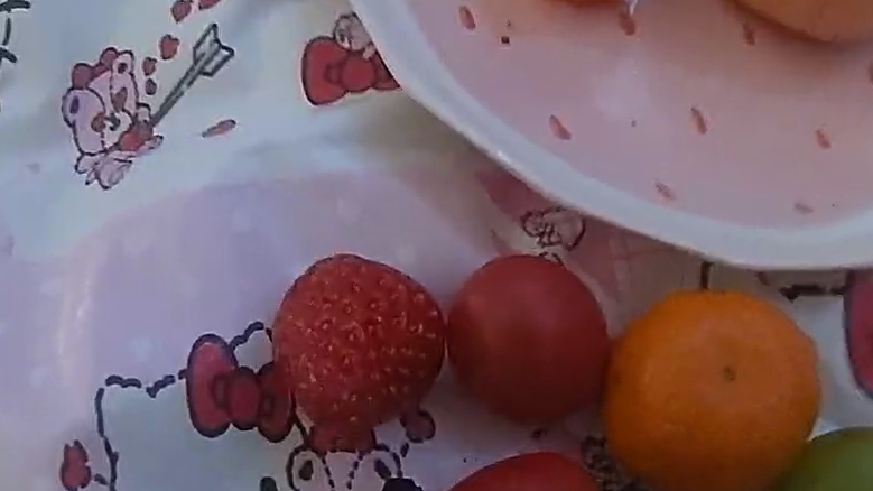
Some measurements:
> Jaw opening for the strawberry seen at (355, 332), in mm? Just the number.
30
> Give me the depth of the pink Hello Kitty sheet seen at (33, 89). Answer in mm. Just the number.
145
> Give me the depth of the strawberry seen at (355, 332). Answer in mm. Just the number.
117
